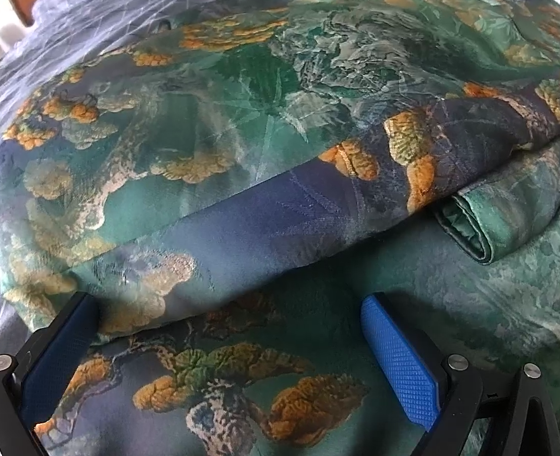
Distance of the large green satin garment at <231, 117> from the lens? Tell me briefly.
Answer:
About 4.5 inches.
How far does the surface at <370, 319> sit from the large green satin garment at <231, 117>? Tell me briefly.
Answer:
Around 3.5 inches.
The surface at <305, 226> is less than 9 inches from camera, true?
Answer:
yes
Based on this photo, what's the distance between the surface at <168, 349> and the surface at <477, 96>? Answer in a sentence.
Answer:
The distance is about 6.2 inches.
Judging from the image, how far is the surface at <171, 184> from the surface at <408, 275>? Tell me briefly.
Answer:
Looks like 3.6 inches.
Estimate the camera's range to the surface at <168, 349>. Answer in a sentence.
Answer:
I'd estimate 3.8 inches.
